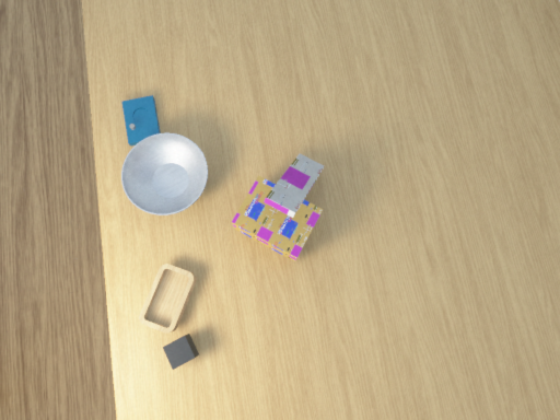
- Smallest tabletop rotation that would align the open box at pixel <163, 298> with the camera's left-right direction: 70 degrees
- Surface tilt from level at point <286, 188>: 40 degrees
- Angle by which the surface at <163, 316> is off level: 0 degrees
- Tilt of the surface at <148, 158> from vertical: 51 degrees
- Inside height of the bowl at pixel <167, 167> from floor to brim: 0.04m
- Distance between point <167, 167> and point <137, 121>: 0.10m
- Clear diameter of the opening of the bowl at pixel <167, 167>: 0.14m
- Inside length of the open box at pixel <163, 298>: 0.09m
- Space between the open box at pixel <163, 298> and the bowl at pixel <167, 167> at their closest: 0.08m
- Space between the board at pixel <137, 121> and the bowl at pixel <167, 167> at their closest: 0.02m
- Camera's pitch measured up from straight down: 13 degrees
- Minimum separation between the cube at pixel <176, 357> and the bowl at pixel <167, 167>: 0.19m
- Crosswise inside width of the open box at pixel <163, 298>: 0.04m
